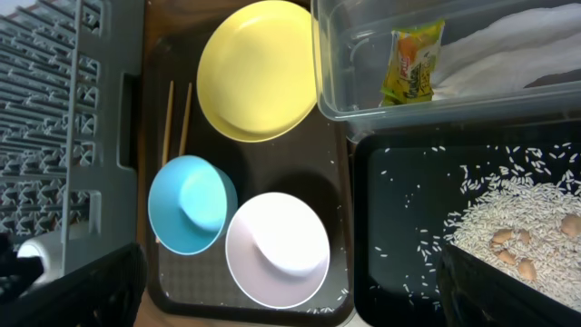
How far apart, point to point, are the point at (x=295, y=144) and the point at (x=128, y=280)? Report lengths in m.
~0.288 m.
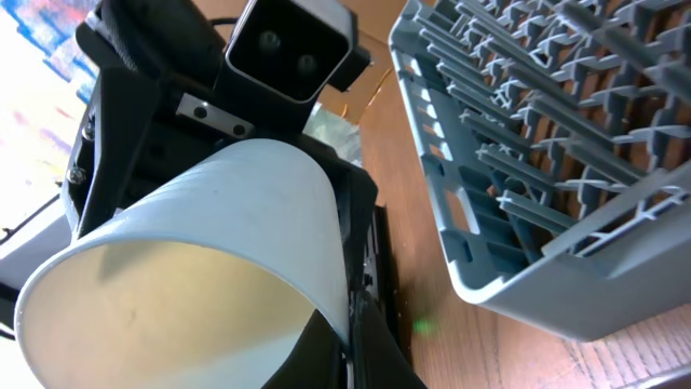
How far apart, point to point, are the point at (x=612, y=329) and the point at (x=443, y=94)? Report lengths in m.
~0.332 m.
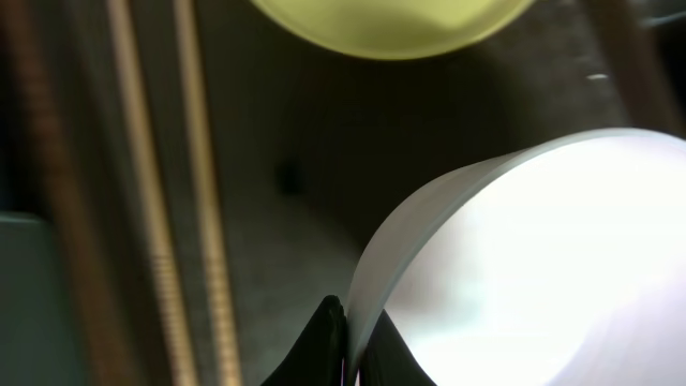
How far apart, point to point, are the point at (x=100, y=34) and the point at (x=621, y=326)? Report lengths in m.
~0.267 m.
